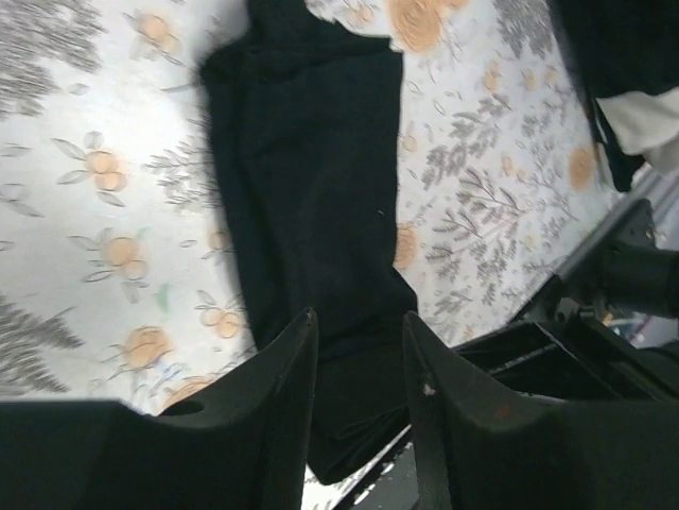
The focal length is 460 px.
the point at (82, 129) camera range: 0.185 meters
the point at (234, 136) camera range: 0.210 meters
the point at (181, 250) camera range: 0.212 meters
